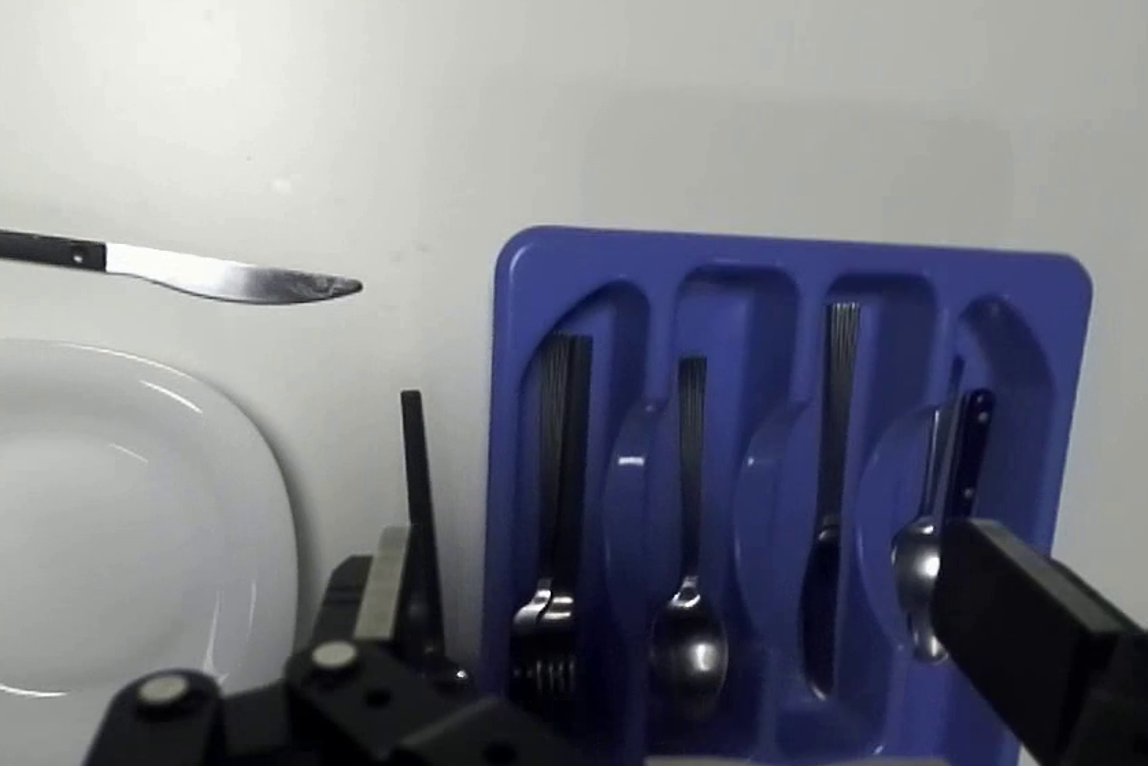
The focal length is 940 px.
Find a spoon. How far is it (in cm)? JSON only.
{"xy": [689, 644], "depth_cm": 46.5}
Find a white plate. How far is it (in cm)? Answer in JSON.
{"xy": [32, 548], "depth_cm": 41.8}
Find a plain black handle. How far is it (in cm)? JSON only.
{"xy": [55, 251], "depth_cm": 39.8}
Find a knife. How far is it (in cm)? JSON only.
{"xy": [214, 278], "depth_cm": 41.1}
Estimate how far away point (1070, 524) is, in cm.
50.6
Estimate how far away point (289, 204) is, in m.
0.410
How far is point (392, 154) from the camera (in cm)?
41.3
